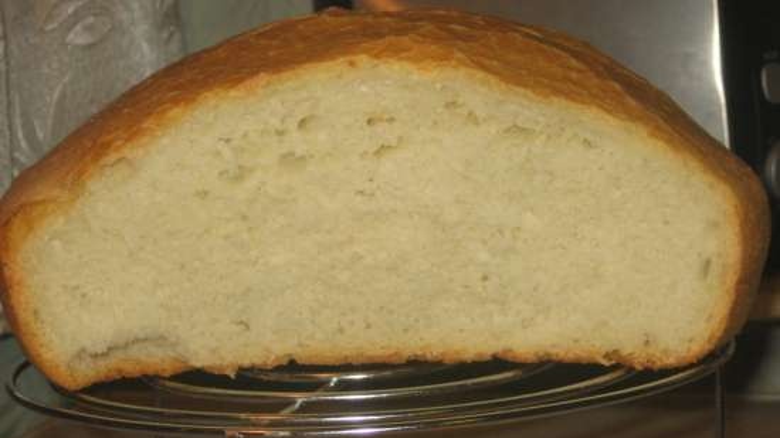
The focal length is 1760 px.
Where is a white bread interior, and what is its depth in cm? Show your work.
Position in the image: (386, 233)
Edge pixels: (23, 250), (738, 221)
Apparent size = √((738 − 23)² + (250 − 221)²) = 716 px
Real size ≈ 23.6 cm
Depth = focal length × real size / apparent size = 1760 × 23.6 / 716 = 58.0 cm
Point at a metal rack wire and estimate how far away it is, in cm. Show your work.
Position in the image: (352, 396)
Edge pixels: (12, 396), (721, 390)
Apparent size = √((721 − 12)² + (396 − 390)²) = 709 px
Real size ≈ 22.4 cm
Depth = focal length × real size / apparent size = 1760 × 22.4 / 709 = 55.6 cm
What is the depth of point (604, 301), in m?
0.583
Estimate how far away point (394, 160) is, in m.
0.576
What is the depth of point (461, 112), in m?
0.566
